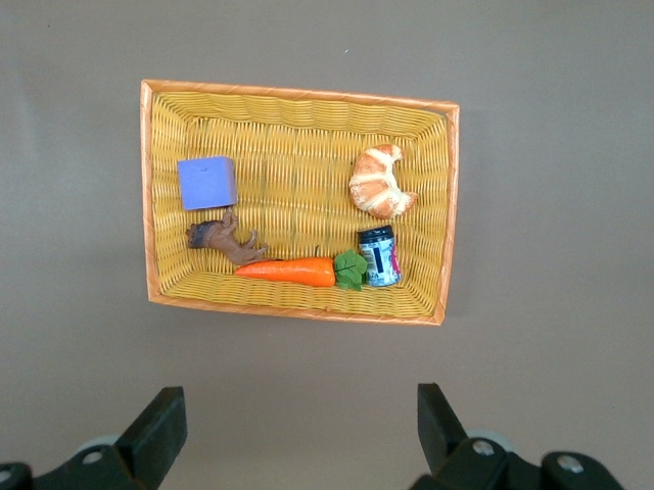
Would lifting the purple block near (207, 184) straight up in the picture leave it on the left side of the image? yes
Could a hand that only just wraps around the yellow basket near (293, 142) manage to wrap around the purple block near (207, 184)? yes
